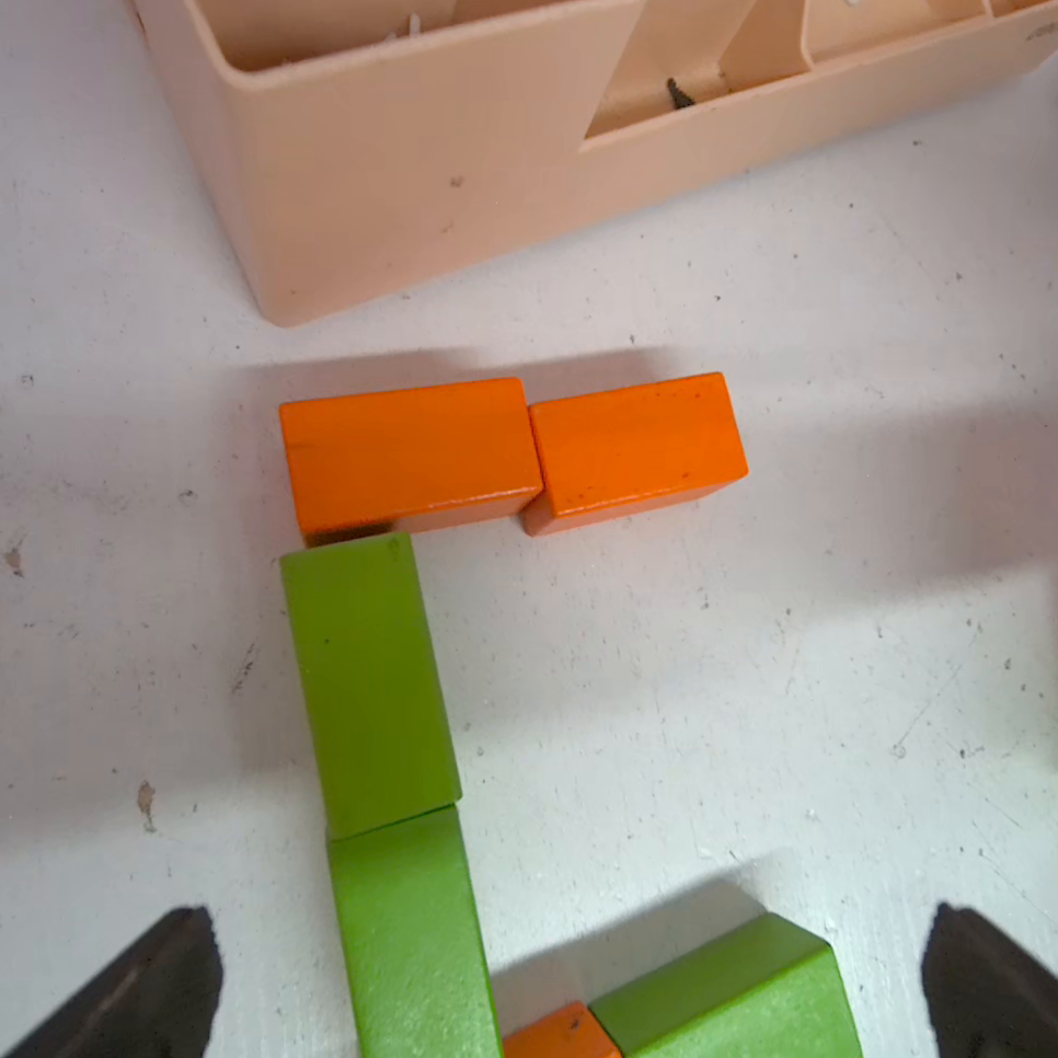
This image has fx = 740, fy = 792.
Seen from the camera, the beige organizer lies at a depth of 14.6 centimetres.
The orange wooden block at (636, 449) appears at a camera distance of 19.0 centimetres.
The physical width of the orange wooden block at (636, 449) comes out to 3.0 centimetres.
